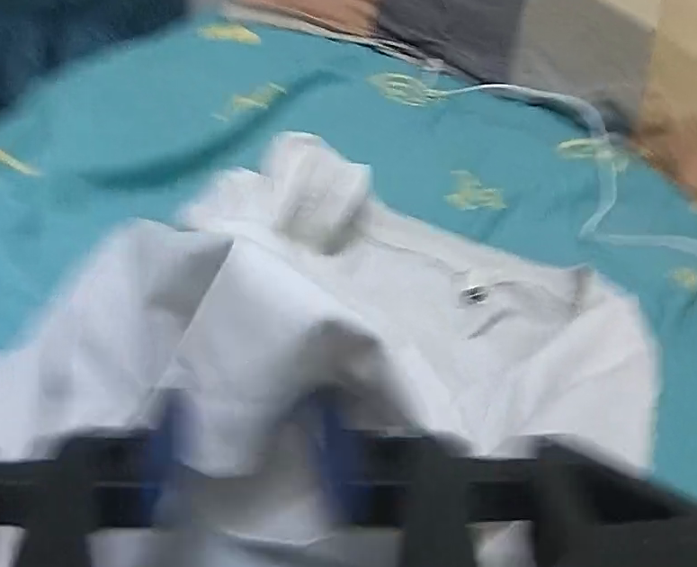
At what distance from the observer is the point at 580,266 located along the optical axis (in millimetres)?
411

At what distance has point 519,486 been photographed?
0.080 metres

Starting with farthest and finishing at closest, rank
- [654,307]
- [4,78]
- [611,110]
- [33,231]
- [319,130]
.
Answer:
[4,78]
[611,110]
[319,130]
[654,307]
[33,231]

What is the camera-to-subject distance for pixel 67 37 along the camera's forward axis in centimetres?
74.5

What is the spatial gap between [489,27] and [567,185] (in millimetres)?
254

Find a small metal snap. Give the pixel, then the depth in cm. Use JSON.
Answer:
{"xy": [477, 296], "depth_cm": 35.3}

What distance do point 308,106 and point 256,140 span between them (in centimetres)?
8.2

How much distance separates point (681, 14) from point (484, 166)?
0.400 meters

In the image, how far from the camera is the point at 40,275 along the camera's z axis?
28.0 centimetres

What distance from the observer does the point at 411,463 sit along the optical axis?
0.286 feet

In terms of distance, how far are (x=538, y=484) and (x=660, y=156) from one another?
655 mm

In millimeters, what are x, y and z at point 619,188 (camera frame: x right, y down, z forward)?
(234, -77, 533)

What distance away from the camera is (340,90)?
0.539 meters

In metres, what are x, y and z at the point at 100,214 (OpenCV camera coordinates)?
(-0.128, -0.035, 0.327)

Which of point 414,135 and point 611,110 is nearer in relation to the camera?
point 414,135

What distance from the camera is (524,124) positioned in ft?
1.922

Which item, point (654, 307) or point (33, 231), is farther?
point (654, 307)

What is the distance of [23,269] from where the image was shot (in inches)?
11.00
